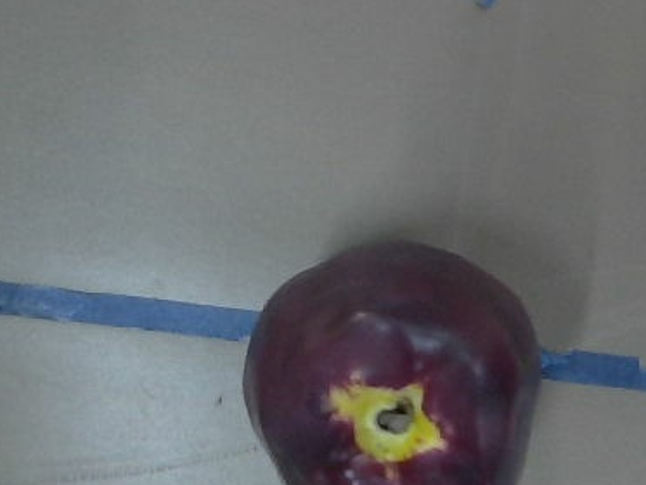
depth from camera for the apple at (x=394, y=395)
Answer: 0.170 m
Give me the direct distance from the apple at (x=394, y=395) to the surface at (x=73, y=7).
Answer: 0.150 m
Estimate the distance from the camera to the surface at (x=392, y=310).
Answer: 0.174 m
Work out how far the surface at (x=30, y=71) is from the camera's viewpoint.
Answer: 0.243 m
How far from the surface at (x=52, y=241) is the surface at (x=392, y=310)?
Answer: 0.121 m
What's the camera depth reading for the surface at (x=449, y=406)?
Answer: 0.169 m
